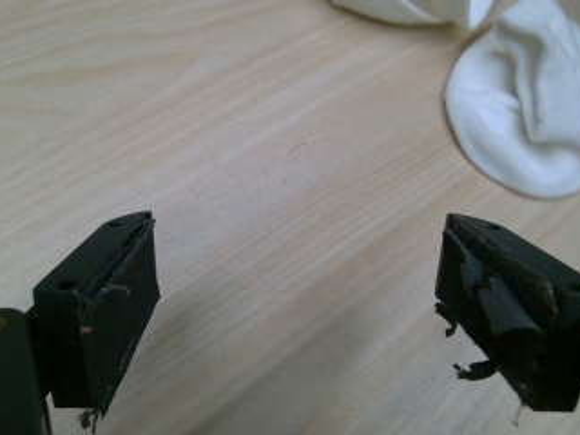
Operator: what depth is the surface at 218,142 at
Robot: roughly 14.5 cm
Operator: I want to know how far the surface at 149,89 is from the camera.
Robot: roughly 15.1 cm
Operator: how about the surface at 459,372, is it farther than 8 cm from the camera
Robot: yes
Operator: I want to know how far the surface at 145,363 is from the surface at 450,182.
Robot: roughly 12.4 cm
